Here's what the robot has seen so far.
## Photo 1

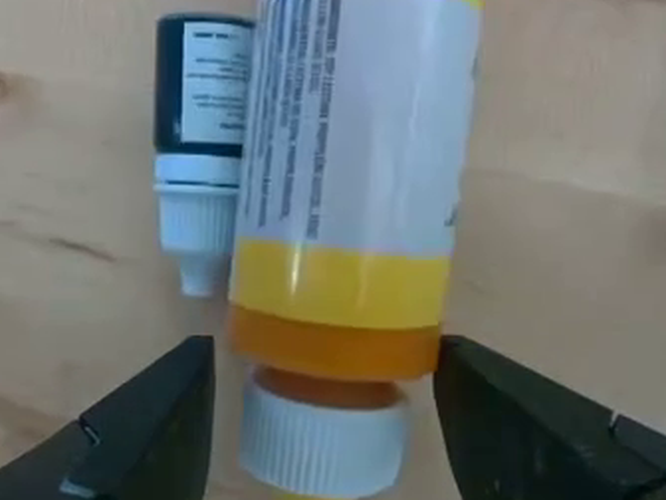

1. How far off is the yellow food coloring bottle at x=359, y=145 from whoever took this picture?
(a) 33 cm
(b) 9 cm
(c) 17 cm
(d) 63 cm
b
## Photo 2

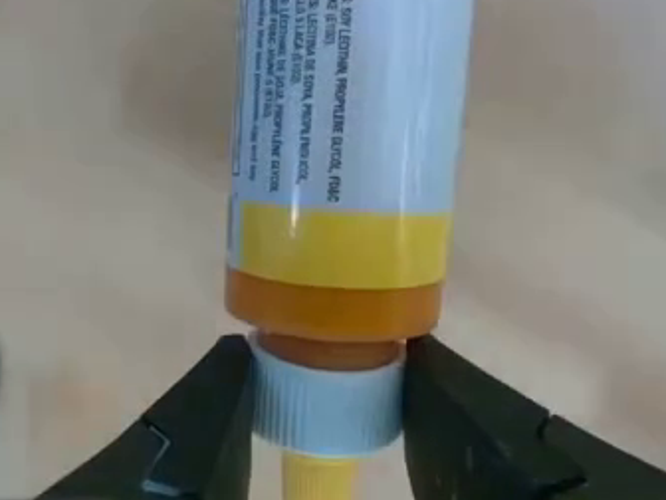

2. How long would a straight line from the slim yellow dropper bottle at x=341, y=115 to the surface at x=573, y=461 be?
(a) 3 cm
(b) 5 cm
b
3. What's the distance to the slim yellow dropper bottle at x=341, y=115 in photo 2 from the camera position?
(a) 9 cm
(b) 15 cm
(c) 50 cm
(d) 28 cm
a
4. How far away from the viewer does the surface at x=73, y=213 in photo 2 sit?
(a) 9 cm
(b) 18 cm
b
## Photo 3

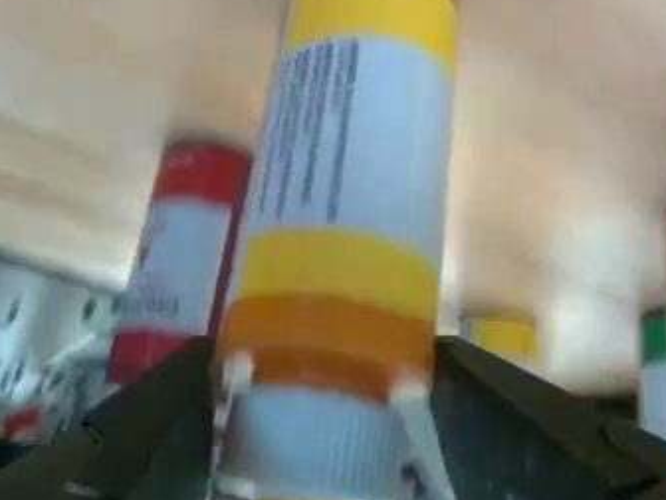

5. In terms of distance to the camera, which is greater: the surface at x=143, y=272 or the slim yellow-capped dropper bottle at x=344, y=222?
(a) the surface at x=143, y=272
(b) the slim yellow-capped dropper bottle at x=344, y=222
a
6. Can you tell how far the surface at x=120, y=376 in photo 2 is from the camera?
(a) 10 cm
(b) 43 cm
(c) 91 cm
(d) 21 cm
d
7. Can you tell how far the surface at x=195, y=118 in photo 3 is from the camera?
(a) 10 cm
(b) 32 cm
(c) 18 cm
c
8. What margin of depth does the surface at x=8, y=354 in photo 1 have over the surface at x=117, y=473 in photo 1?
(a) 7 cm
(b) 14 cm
a
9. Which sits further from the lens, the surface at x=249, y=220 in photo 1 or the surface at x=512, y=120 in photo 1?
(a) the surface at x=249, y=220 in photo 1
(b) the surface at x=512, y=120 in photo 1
b
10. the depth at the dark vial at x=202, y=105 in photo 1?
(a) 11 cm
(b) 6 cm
a
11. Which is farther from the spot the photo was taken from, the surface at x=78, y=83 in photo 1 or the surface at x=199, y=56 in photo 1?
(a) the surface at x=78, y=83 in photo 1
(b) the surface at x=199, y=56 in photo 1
a
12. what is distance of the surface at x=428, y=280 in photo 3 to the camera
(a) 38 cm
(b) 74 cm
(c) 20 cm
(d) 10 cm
d
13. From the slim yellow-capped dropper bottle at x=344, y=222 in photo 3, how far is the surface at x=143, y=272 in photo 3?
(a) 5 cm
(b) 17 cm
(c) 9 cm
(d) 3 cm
c
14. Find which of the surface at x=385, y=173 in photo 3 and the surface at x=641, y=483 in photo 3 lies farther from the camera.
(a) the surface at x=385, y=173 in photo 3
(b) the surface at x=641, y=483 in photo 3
a
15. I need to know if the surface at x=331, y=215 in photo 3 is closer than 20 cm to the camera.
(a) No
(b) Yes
b
